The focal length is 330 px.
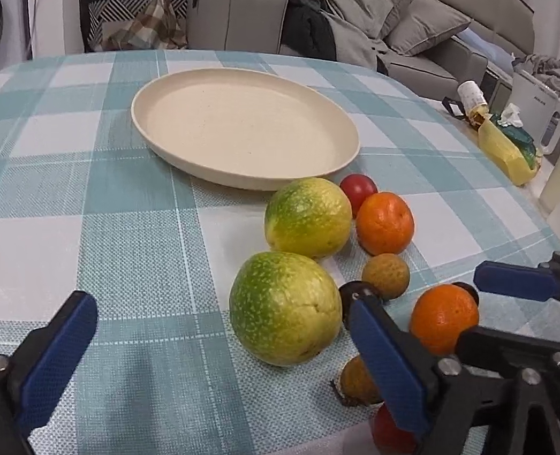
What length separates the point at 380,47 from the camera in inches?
44.26

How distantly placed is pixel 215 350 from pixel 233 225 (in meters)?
0.085

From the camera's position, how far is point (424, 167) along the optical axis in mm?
328

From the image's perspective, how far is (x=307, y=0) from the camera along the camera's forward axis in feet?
2.962

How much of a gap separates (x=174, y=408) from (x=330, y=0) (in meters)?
1.354

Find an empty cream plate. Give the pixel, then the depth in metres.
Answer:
(247, 124), 0.292 metres

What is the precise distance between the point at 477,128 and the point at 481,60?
922mm

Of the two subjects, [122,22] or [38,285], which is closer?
[38,285]

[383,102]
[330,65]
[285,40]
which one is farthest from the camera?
[285,40]

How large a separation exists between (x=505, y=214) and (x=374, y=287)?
247mm

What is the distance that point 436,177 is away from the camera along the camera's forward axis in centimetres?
31.9

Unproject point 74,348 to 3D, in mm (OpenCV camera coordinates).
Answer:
(-60, 39, 81)

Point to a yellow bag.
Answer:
[504,149]

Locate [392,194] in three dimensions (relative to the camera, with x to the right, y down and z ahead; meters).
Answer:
(0.074, -0.020, 0.207)

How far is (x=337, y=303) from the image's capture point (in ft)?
0.442

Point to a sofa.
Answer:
(418, 73)

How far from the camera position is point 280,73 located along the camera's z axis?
0.432 m

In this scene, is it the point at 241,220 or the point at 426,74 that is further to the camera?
the point at 426,74

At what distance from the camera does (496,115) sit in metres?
0.674

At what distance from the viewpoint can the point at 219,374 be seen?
140 mm
